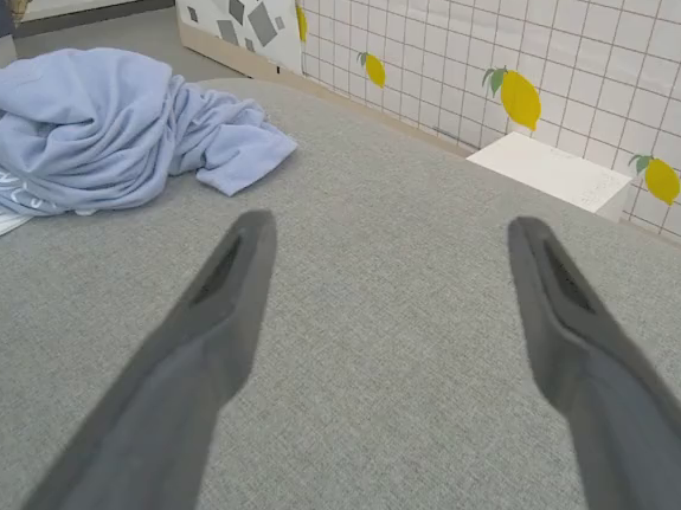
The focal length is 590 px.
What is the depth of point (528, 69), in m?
0.964
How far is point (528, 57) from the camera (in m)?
0.955
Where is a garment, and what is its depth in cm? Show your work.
Pixel: (94, 127)
Edge pixels: (42, 56), (77, 212)
Span in pixels = sqrt((77 - 42)^2 + (212 - 56)^2) = 160 px
Physical span: about 10.9 cm
Distance = focal length * physical span / span in pixels = 590 * 10.9 / 160 = 40.2 cm
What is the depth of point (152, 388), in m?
0.075
